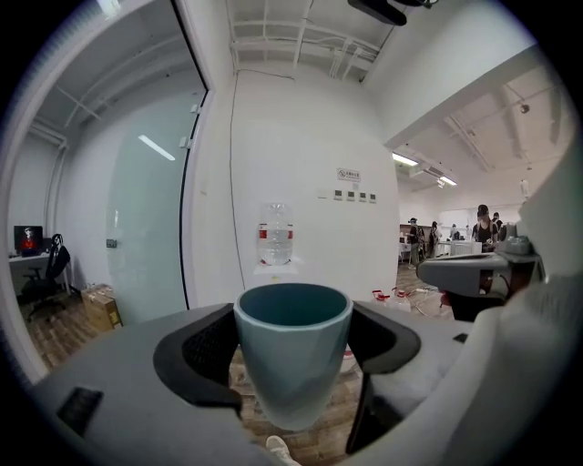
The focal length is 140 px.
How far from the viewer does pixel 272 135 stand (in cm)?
112.9

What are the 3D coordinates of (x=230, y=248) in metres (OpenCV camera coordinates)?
(-0.519, 0.128, 1.088)

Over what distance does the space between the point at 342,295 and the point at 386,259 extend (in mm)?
1620

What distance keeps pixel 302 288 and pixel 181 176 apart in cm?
109.5

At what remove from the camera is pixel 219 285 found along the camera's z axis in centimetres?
107.6

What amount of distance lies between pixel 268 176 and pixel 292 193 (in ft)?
0.865

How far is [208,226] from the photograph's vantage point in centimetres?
106.0

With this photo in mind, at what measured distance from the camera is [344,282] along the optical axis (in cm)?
126.0

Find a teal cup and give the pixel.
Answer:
(294,364)

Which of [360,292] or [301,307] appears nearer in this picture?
[301,307]

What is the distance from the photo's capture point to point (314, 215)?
1.208 m

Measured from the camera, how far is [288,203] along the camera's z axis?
116.8 centimetres

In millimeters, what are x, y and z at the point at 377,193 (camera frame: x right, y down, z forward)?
(916, -423, 1302)

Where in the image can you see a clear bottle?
(274, 233)

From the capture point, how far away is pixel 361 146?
50.06 inches

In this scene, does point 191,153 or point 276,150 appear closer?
point 191,153

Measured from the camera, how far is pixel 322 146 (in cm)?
120.5

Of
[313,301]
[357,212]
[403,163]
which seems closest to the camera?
[313,301]

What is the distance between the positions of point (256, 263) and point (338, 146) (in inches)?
54.48
